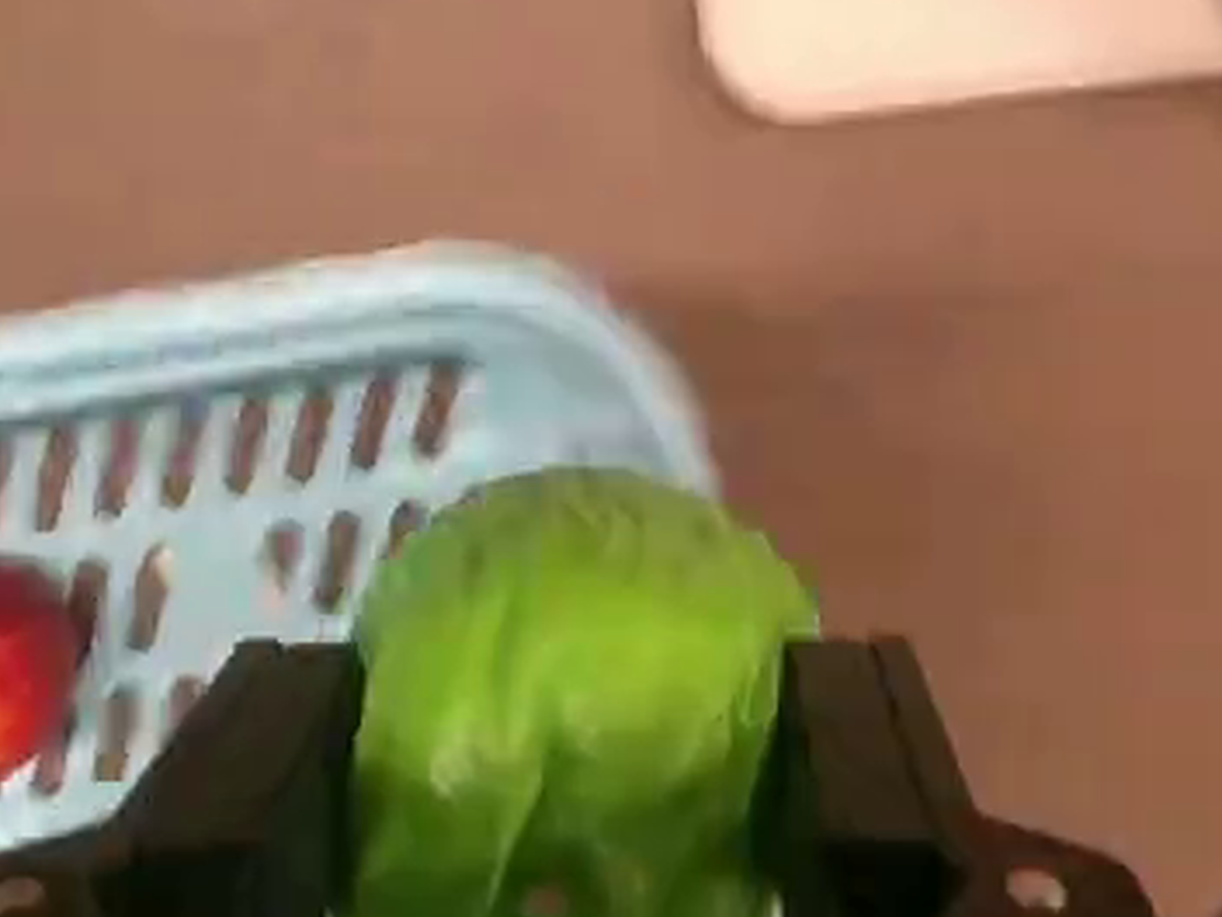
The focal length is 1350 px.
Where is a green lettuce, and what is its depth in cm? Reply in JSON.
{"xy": [571, 727], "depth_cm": 12.3}
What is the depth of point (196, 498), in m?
0.456
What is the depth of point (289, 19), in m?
0.442
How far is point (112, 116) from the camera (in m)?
0.440
